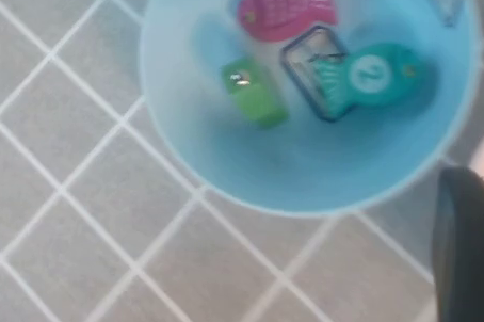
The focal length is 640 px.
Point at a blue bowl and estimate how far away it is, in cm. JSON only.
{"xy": [174, 44], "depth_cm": 25.5}
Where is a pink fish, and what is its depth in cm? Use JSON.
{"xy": [285, 1], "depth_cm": 26.6}
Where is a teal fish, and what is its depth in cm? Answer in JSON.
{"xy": [370, 75], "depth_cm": 24.9}
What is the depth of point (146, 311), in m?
0.266
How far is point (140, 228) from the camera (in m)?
0.274
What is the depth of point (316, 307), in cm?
25.2
